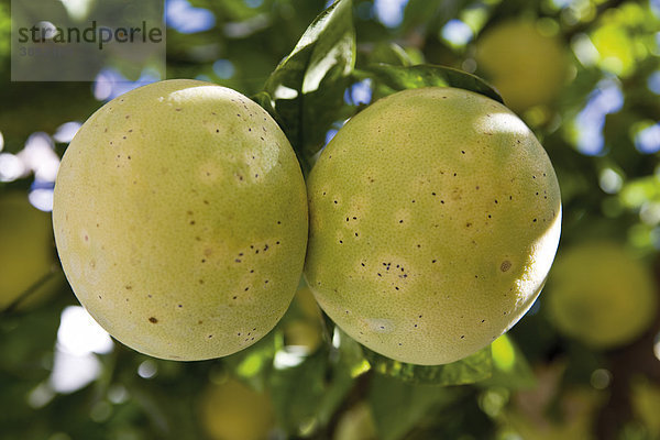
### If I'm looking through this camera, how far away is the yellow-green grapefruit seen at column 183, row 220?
0.402 metres

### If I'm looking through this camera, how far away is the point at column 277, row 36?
0.682 metres

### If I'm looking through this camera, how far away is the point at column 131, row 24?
0.641 metres

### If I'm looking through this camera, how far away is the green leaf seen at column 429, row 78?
0.488 metres

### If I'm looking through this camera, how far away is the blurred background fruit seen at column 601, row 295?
0.757 metres

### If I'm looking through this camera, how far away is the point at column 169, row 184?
0.402 metres

